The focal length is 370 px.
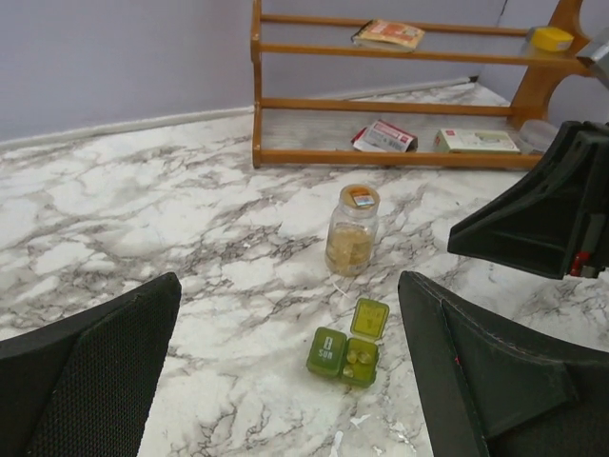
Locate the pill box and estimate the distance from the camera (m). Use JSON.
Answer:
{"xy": [346, 348], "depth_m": 0.328}

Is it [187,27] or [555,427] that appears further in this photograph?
[187,27]

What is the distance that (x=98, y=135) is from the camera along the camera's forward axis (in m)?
0.585

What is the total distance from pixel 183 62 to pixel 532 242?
1.861ft

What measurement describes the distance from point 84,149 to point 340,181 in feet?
1.257

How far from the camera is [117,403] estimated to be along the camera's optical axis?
0.323ft

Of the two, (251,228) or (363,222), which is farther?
(251,228)

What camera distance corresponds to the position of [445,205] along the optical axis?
20.34 inches

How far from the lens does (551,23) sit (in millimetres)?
584

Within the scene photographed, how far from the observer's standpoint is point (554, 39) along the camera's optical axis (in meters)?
0.539

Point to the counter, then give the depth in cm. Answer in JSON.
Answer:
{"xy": [143, 209], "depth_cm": 46.8}

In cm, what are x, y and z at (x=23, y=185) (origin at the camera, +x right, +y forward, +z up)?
(-37.4, 48.5, 6.4)

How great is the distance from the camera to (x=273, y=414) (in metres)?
0.305

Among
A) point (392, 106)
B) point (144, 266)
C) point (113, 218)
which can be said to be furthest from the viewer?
point (392, 106)

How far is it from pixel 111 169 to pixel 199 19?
10.49 inches

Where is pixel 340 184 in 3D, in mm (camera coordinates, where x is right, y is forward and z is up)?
(46, 534, 70)

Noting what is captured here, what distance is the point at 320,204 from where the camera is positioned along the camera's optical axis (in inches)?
19.65

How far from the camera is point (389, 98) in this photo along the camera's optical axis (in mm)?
747

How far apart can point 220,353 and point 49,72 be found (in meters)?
0.490
